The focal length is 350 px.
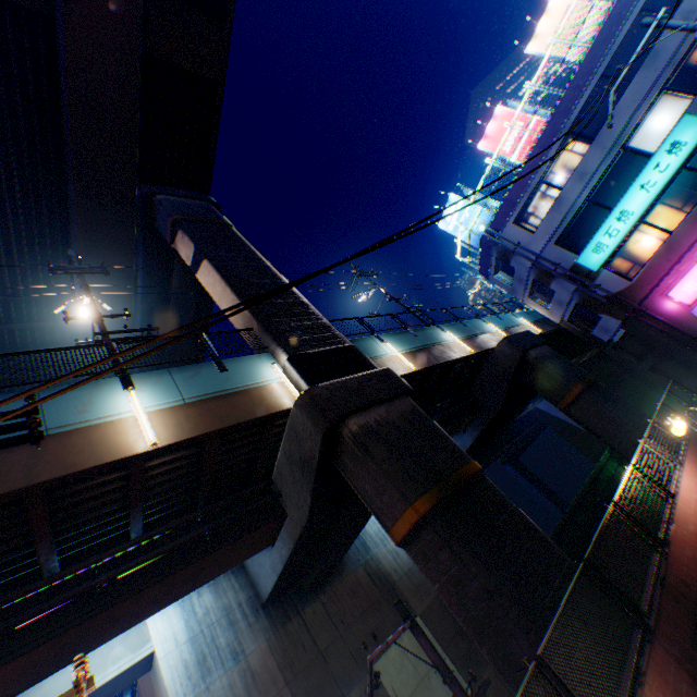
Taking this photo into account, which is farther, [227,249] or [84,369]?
[227,249]

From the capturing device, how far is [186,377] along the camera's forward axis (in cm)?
992

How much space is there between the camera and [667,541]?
7.91 meters

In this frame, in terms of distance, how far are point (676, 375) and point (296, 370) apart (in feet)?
71.0

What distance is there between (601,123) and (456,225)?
33.3ft

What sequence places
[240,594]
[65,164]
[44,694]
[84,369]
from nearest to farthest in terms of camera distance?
[84,369] < [44,694] < [240,594] < [65,164]

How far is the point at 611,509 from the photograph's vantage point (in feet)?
26.3

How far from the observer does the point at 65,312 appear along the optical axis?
10836 millimetres

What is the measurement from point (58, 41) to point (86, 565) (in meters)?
19.0

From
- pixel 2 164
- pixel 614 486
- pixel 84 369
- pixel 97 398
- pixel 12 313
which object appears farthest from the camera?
pixel 614 486

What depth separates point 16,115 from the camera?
48.1 ft

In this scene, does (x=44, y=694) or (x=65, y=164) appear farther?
(x=65, y=164)

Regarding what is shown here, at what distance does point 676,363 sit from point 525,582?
60.2 ft

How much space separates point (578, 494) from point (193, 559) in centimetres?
3139

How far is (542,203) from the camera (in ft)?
72.3

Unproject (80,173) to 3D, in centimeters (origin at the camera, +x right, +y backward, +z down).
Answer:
(-1216, -1579, -792)

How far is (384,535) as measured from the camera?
1797 cm

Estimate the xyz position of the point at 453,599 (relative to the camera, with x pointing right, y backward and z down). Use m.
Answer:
(2.36, -7.83, 5.64)

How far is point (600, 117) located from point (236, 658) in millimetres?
30698

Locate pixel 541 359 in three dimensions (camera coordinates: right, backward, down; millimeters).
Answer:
(10426, -18797, 617)

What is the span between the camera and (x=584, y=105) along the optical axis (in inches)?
766

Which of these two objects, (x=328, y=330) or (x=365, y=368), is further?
(x=328, y=330)

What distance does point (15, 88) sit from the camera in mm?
14180
